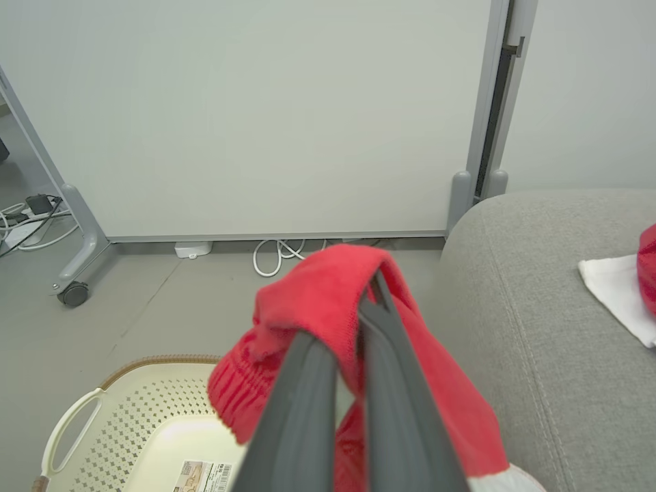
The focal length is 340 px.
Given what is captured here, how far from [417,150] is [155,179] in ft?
2.01

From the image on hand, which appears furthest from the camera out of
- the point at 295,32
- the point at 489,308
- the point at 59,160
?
the point at 59,160

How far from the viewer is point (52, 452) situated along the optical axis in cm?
41.5

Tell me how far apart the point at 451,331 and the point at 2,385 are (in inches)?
35.32

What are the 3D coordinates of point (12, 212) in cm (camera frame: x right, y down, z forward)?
(-113.8, -12.2, 124.1)

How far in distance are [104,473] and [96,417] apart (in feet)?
0.28

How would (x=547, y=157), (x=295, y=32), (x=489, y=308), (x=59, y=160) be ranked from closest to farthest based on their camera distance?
(x=489, y=308), (x=295, y=32), (x=547, y=157), (x=59, y=160)

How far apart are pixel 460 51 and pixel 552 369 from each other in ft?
1.84

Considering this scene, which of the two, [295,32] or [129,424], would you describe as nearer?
[129,424]

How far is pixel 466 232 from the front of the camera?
43.7 cm

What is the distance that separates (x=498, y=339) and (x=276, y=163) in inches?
23.74

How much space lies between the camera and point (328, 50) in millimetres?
601

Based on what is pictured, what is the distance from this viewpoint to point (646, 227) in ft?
1.06

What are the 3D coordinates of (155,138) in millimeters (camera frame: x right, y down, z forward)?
(-378, -236, 752)

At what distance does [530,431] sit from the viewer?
22.5 cm

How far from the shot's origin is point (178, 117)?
0.72 meters

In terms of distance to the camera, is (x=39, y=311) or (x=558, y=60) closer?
(x=558, y=60)

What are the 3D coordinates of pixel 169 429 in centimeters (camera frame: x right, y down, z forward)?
(-26.6, 30.9, 57.4)

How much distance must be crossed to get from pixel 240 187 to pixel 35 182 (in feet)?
4.31

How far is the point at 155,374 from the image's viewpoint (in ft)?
1.73

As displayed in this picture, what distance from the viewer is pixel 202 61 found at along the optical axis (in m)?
0.64

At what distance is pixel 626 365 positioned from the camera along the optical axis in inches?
8.60

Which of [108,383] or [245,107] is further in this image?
[245,107]
